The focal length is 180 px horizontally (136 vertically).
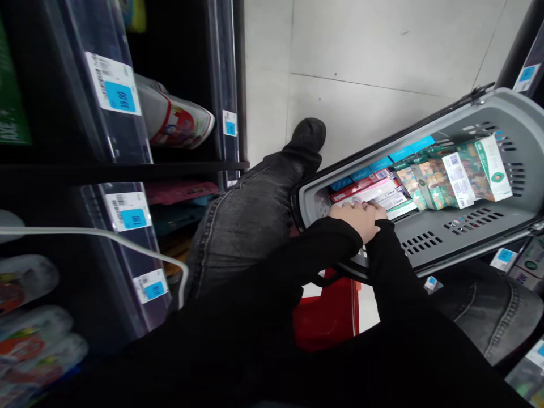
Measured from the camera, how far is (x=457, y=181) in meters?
0.317

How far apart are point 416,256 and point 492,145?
363 mm

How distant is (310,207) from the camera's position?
0.340 m

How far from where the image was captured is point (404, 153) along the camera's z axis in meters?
0.368

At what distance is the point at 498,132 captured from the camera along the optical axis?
0.218 m

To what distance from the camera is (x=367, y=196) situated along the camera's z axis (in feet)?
1.450

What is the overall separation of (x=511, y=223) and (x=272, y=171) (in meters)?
0.518

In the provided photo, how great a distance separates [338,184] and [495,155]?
358mm

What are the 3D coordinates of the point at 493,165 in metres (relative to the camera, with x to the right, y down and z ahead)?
(0.444, -0.109, 0.240)

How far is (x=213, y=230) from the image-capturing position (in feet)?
0.803

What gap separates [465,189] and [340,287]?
0.447 metres

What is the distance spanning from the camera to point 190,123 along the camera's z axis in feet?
1.670

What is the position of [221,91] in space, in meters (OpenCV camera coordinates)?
(-0.118, -0.384, 0.553)

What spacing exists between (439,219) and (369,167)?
28.9 centimetres

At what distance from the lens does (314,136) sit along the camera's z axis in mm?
550

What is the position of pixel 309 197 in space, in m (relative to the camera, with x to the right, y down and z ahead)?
(0.065, -0.017, 0.332)

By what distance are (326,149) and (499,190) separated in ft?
1.702

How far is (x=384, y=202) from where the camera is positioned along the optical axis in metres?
0.483
